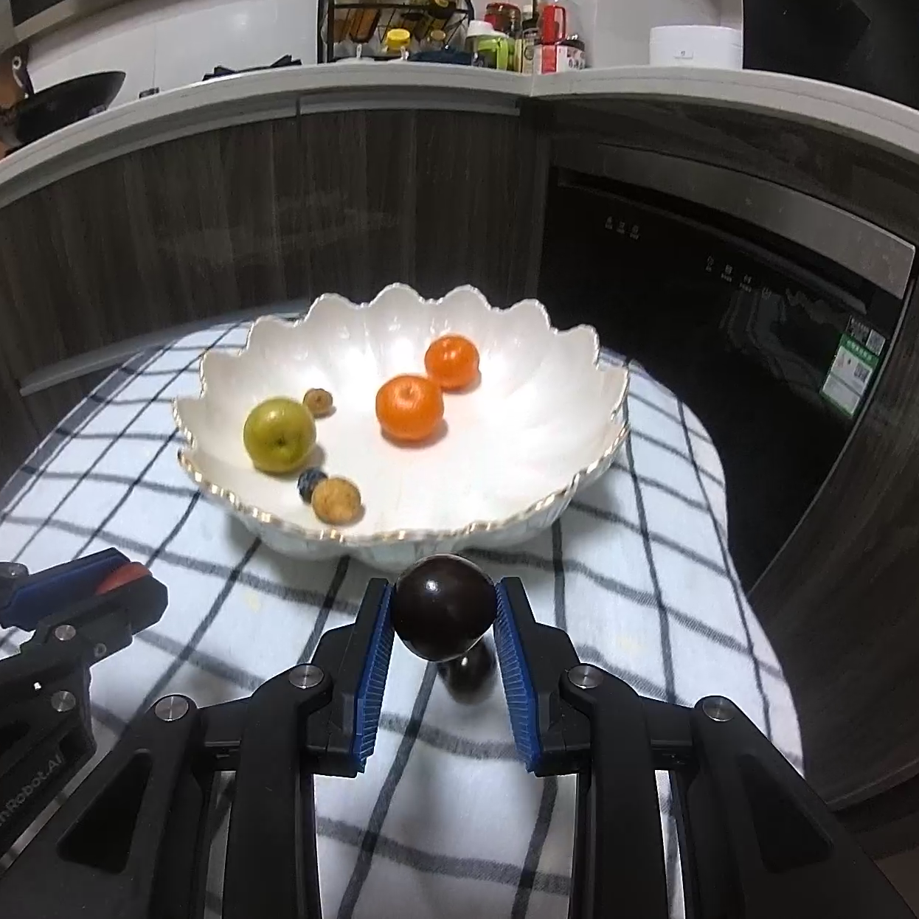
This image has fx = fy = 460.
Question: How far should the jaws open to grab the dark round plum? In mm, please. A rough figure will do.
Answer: 28 mm

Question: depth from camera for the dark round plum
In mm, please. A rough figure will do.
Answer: 107 mm

